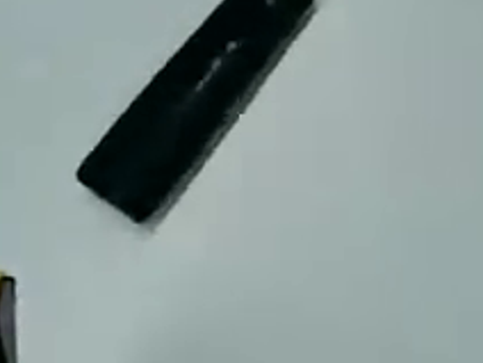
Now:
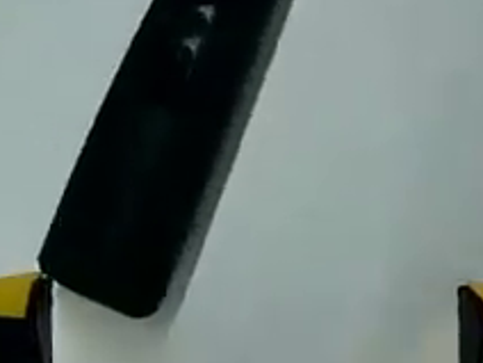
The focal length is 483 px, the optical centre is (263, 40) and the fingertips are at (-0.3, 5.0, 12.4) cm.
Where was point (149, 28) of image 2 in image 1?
[188, 47]
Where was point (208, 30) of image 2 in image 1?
[227, 57]
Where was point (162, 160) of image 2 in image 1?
[181, 127]
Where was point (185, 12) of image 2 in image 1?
[216, 42]
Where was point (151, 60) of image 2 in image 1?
[187, 65]
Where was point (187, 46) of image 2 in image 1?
[211, 63]
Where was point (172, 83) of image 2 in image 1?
[199, 84]
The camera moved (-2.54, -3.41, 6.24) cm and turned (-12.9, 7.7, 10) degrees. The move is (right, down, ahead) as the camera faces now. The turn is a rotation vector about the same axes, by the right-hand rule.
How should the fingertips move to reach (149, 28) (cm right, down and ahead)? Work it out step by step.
In image 1: (188, 47)
Lens distortion: small
Corrected for the turn = (188, 47) rotated by (12.9, -7.7, -10) degrees = (110, -45)
Parallax in y = -45 - 28 = -73 px
Pixels from centre = -45 - 40 = -85 px
Depth = (focal length * move down - pixels from centre * move ahead) / parallax = (483 * (-3.41) - (-85) * 6.24) / (-73) = (-1647.03 - (-530.4)) / (-73) = -1116.63 / (-73) = 15.3 cm
Right of the camera = (x - centre x) * depth / focal length = (149 - 263) * 15.3 / 483 = -3.6 cm
Down from the camera = (y - centre y) * depth / focal length = (28 - 40) * 15.3 / 483 = -0.4 cm
Offset = (right, down, depth) - fingertips = (-3.6, -0.4, 15.3) - (-0.3, 5.0, 12.4) = (-3.3, -5.4, 2.9) cm
Would closing now pinch that exact spot? no
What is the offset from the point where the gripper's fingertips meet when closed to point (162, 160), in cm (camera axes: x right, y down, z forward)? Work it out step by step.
In image 1: (181, 127)
Lens distortion: small
Corrected for the turn = (181, 127) rotated by (12.9, -7.7, -10) degrees = (122, 37)
Parallax in y = 37 - 160 = -123 px
Pixels from centre = 37 - 40 = -3 px
Depth = (focal length * move down - pixels from centre * move ahead) / parallax = (483 * (-3.41) - (-3) * 6.24) / (-123) = (-1647.03 - (-18.72)) / (-123) = -1628.31 / (-123) = 13.2 cm
Right of the camera: about -2.9 cm
Down from the camera: about 3.4 cm
Offset = (right, down, depth) - fingertips = (-2.9, 3.4, 13.2) - (-0.3, 5.0, 12.4) = (-2.6, -1.6, 0.8) cm
Would closing now pinch that exact spot? maybe
